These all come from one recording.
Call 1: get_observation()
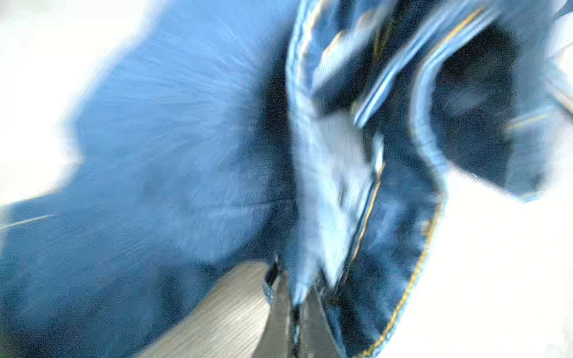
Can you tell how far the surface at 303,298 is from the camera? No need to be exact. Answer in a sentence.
The z-distance from the camera to the surface at 303,298 is 3 in.
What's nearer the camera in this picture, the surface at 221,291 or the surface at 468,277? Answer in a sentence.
Weighing the surface at 221,291 against the surface at 468,277 for camera distance, the nearer is the surface at 221,291.
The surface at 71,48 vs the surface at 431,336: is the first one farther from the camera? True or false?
True.
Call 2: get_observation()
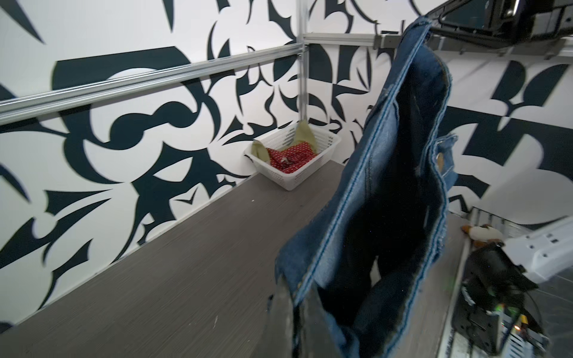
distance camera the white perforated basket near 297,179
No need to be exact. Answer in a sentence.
The depth of the white perforated basket near 297,179 is 29 in.
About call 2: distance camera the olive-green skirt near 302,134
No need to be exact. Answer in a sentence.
Seen from the camera, the olive-green skirt near 302,134 lies at a depth of 37 in.
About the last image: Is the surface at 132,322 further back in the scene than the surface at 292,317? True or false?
True.
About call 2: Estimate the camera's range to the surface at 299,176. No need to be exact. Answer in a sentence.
The distance from the camera to the surface at 299,176 is 29 in.
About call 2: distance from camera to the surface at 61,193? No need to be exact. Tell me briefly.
The surface at 61,193 is at a depth of 18 in.
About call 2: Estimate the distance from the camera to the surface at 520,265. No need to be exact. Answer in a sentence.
From the lens, the surface at 520,265 is about 14 in away.
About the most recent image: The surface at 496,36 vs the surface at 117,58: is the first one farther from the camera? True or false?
False.
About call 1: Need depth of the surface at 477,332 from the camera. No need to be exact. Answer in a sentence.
The distance from the camera to the surface at 477,332 comes out to 6 in.
